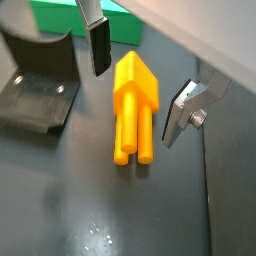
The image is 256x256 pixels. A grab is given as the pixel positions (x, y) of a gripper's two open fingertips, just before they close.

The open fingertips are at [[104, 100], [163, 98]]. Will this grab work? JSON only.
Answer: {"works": true}

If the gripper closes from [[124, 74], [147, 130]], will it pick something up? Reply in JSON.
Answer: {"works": false, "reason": "slips"}

